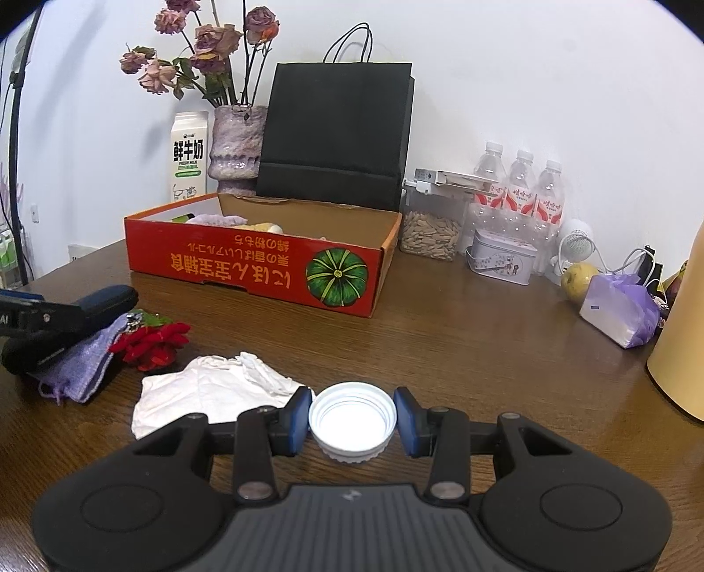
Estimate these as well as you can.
the flower clip at (154, 340) range from camera: 18.6 cm
the flower clip at (154, 340) / the tissue at (211, 391) distance: 5.3 cm
depth of the tissue at (211, 391): 18.5 cm
the cap at (352, 422) depth from viewpoint: 12.2 cm
direct distance the spot at (268, 181)–the spot at (177, 265): 28.6 cm
distance from the spot at (506, 122) to the cap at (352, 422): 62.5 cm
the spot at (368, 213) range from camera: 49.0 cm
